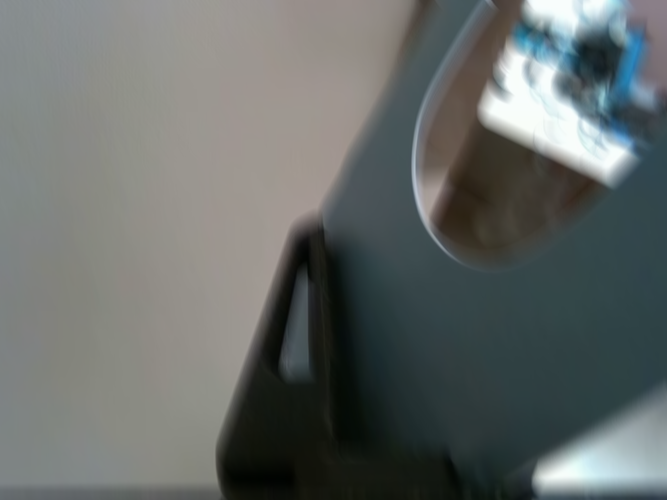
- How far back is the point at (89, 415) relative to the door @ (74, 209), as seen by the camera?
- ~10.7 cm.
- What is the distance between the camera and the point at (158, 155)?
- ~23.8 cm.
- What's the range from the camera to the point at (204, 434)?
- ~44.6 cm.
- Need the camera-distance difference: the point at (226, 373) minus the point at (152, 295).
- ~10.2 cm.
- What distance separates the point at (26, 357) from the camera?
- ~27.2 cm.
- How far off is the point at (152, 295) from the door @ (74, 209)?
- ~8.7 cm.
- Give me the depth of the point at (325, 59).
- ~26.0 cm.
